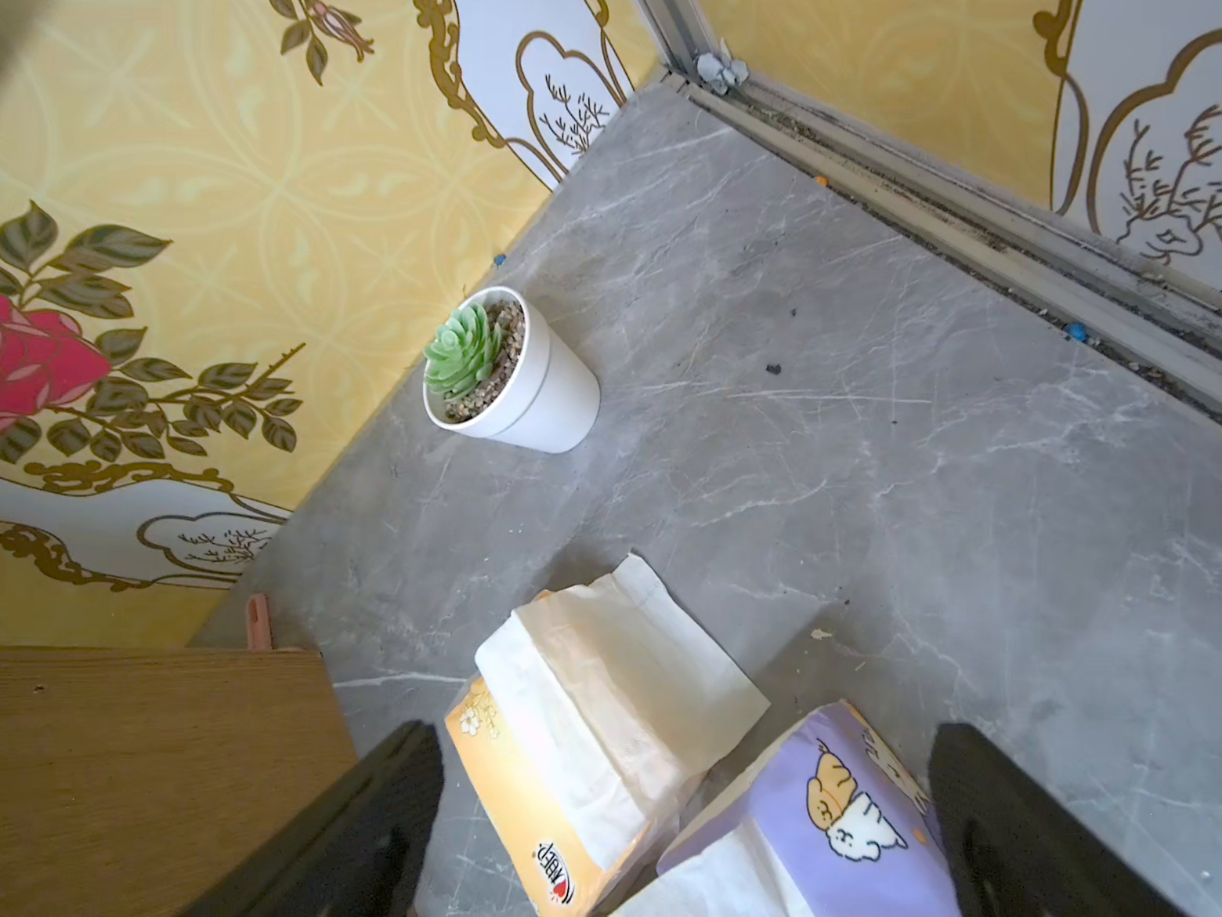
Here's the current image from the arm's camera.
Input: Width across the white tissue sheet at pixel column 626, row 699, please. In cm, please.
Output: 11.0 centimeters.
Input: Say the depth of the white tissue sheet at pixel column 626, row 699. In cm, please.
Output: 26.6 centimeters.
